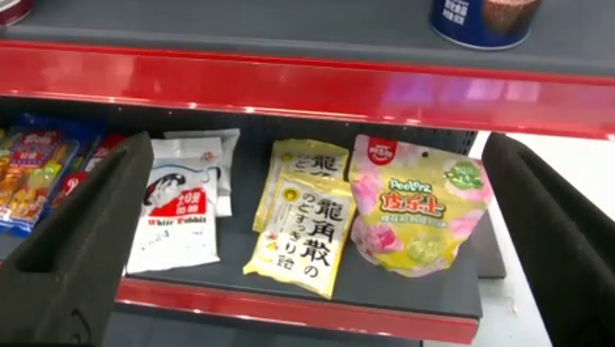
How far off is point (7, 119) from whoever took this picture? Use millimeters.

Roughly 816 millimeters.

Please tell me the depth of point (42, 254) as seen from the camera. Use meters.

Depth: 0.081 meters.

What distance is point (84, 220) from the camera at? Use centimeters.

Looks like 9.0 centimeters.

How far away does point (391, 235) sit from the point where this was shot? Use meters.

Its depth is about 0.593 meters.

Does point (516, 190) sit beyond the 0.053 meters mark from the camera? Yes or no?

Yes

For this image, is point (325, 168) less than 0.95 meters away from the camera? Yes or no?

Yes

